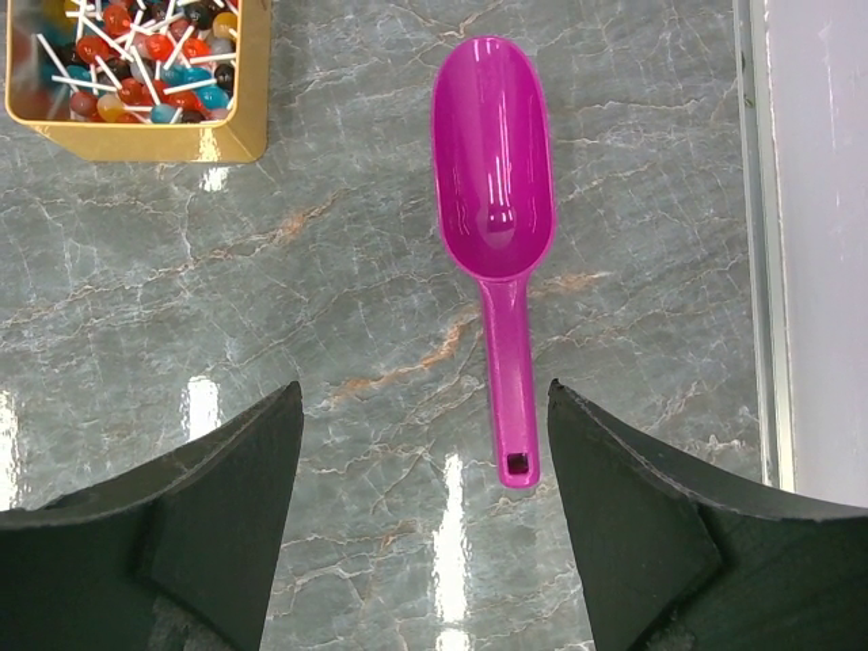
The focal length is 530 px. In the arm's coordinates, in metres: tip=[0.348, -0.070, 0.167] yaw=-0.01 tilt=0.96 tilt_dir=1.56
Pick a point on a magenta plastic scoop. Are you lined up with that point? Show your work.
Magenta plastic scoop: at (490, 122)
Where the gripper would land, going straight down: (424, 389)
Error right in the image: about 0.034 m
Error up in the image: about 0.134 m
Image right, in the arm's axes = (cos(yaw), sin(yaw)) = (cos(-0.01), sin(-0.01)) = (1.000, -0.010)
Image up, in the arm's axes = (-sin(yaw), cos(yaw)) = (0.010, 1.000)
Move = error right * image right + error up * image up = 0.034 * (1.000, -0.010) + 0.134 * (0.010, 1.000) = (0.035, 0.134) m
New position = tip + move = (0.348, -0.070) + (0.035, 0.134) = (0.383, 0.064) m
Length of the move = sqrt(0.035^2 + 0.134^2) = 0.138 m
Lined up (within 0.02 m)? 0.138 >= 0.02, so no
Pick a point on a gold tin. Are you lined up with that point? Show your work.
Gold tin: at (236, 139)
Where the gripper would land, going straight down: (424, 389)
Error right in the image: about -0.097 m
Error up in the image: about 0.130 m
Image right, in the arm's axes = (cos(yaw), sin(yaw)) = (cos(-0.01), sin(-0.01)) = (1.000, -0.010)
Image up, in the arm's axes = (-sin(yaw), cos(yaw)) = (0.010, 1.000)
Move = error right * image right + error up * image up = -0.097 * (1.000, -0.010) + 0.130 * (0.010, 1.000) = (-0.096, 0.131) m
New position = tip + move = (0.348, -0.070) + (-0.096, 0.131) = (0.252, 0.061) m
Length of the move = sqrt((-0.096)^2 + 0.131^2) = 0.162 m
Lined up (within 0.02 m)? 0.162 >= 0.02, so no
